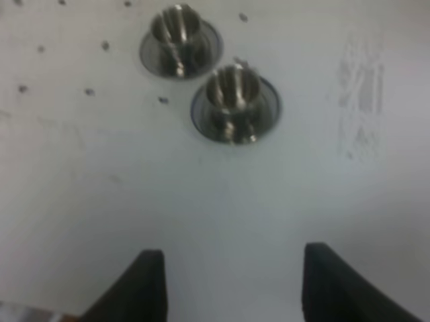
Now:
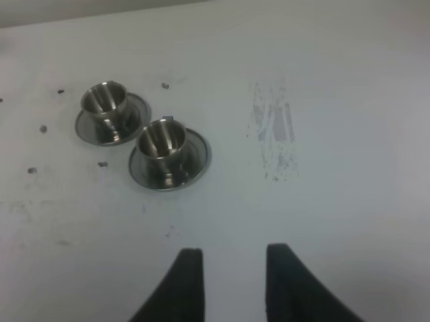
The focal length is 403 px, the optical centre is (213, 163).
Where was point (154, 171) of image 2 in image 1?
[216, 119]
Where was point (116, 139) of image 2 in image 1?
[180, 73]
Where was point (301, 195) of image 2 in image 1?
[376, 181]
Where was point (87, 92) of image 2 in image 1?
[158, 15]
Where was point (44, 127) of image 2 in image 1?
[107, 43]
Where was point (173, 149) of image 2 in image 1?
[241, 99]
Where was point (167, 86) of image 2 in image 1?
[245, 19]
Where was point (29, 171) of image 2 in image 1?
[86, 91]
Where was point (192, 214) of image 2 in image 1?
[250, 177]
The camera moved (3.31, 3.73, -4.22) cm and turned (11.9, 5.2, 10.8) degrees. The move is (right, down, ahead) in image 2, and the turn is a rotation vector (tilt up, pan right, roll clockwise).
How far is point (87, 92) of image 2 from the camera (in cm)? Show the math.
Same point in image 1: (158, 15)
Lens distortion: small
With the camera's turn undone = (158, 15) rotated by (-11.9, -5.2, -10.8) degrees = (106, 118)
Parallax in y = 118 − 92 = 26 px
Pixels from centre = 118 − 163 = -45 px
Depth = (focal length × move down − pixels from centre × move ahead) / parallax = (403 × 3.73 − (-45) × (-4.22)) / 26 = (1503.19 − 189.9) / 26 = 1313.29 / 26 = 50.5 cm
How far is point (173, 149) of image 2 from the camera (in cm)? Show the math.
Same point in image 1: (241, 99)
Lens distortion: small
With the camera's turn undone = (241, 99) rotated by (-11.9, -5.2, -10.8) degrees = (200, 182)
Parallax in y = 182 − 149 = 33 px
Pixels from centre = 182 − 163 = 19 px
Depth = (focal length × move down − pixels from centre × move ahead) / parallax = (403 × 3.73 − 19 × (-4.22)) / 33 = (1503.19 − (-80.18)) / 33 = 1583.37 / 33 = 48.0 cm
